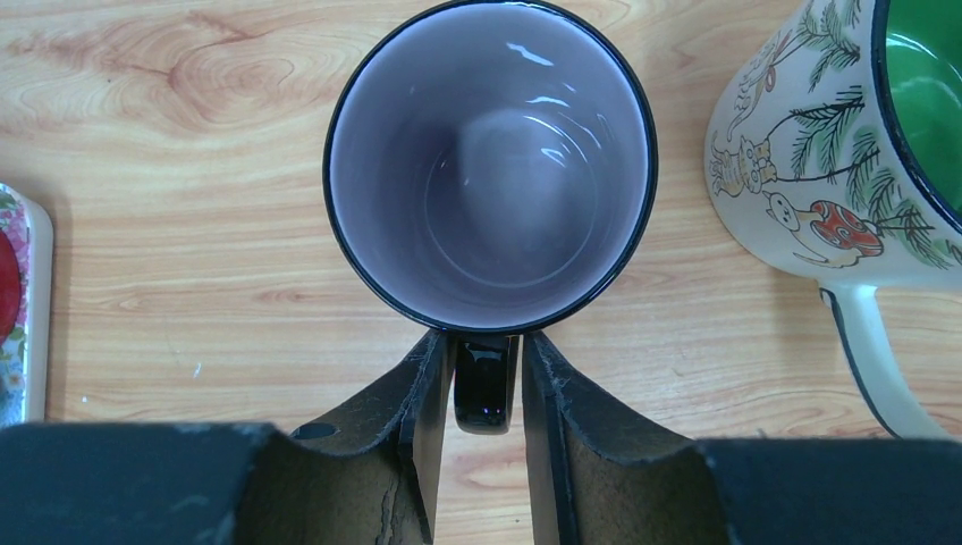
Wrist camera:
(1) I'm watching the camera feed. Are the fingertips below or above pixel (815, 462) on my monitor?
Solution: above
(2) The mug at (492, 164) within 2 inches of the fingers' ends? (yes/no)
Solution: no
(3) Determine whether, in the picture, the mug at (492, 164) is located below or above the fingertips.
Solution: above
